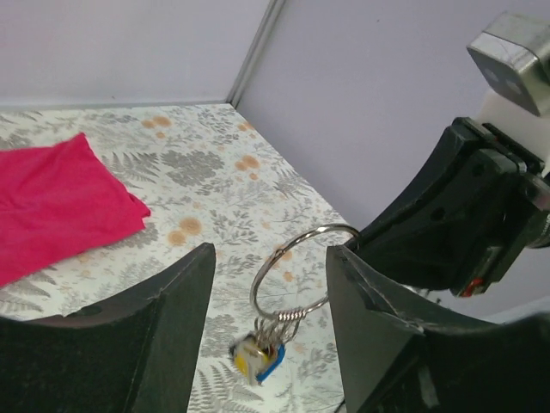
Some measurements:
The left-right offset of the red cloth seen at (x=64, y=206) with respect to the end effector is three hundred four millimetres left.
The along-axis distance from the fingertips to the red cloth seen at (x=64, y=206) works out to two hundred thirty-two millimetres.
